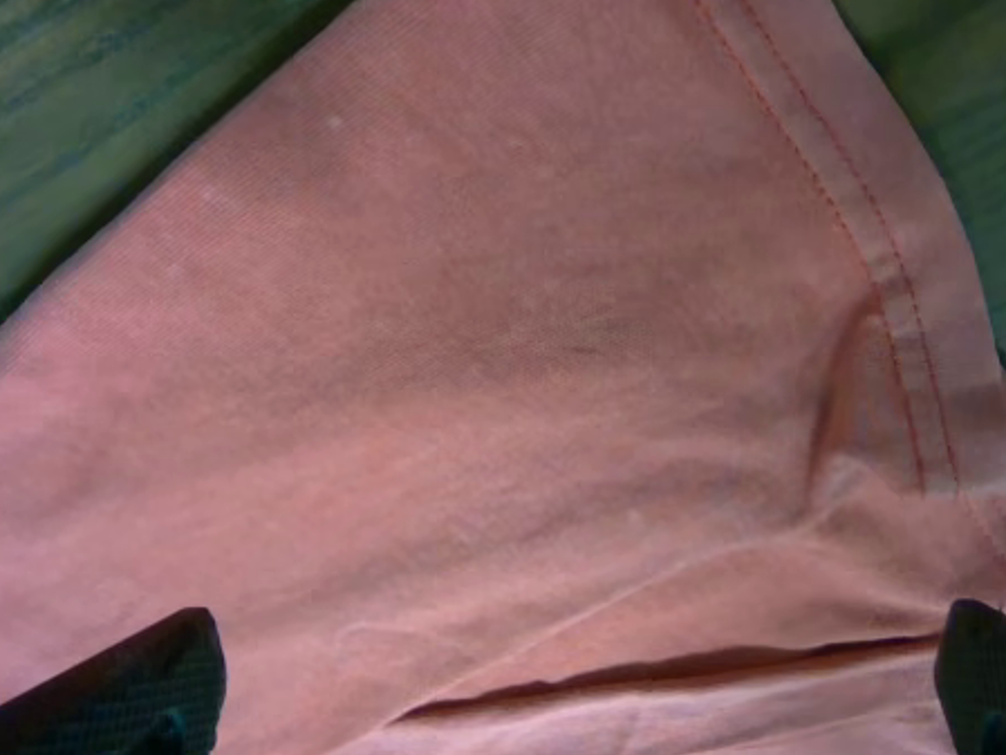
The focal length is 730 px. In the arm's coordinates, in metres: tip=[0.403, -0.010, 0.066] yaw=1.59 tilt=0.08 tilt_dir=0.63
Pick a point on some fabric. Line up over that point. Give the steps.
Fabric: pixel (507, 393)
Spot straight below the gripper: (559, 389)
Error right in the picture ≈ -0.012 m
Error up in the picture ≈ -0.001 m
Picture right, in the arm's axes = (cos(yaw), sin(yaw)) = (cos(1.59), sin(1.59)) = (-0.019, 1.000)
Picture up, in the arm's axes = (-sin(yaw), cos(yaw)) = (-1.000, -0.019)
Move = error right * picture right + error up * picture up = -0.012 * (-0.019, 1.000) + (-0.001) * (-1.000, -0.019) = (0.001, -0.012) m
Goal = tip + move = (0.403, -0.010) + (0.001, -0.012) = (0.404, -0.022) m
Length of the move = sqrt(0.001^2 + (-0.012)^2) = 0.012 m
Already lined up (within 0.02 m)? 0.012 < 0.02, so yes
